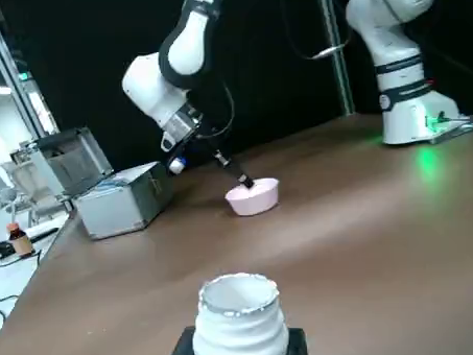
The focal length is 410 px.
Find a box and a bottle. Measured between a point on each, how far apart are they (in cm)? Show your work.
Box: pixel (122, 205), depth: about 100.1 cm
Bottle: pixel (20, 241), depth: about 111.9 cm
Offset across the image: about 34.3 cm
Depth offset = 111.9 - 100.1 = 11.8 cm
Straight-line distance = sqrt(offset across the image^2 + depth offset^2) = sqrt(34.3^2 + 11.8^2) = 36.3 cm
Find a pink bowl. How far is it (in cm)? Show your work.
Location: (252, 200)
Edge pixels: (230, 206), (277, 189)
Size in pixels = sqrt((277 - 230)^2 + (206 - 189)^2) = 50 px
Physical size: about 10.7 cm
Distance = focal length * physical size / size in pixels = 410 * 10.7 / 50 = 87.7 cm
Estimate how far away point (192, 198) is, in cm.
116.1
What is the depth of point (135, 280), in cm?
74.2
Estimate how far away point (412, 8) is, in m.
0.874
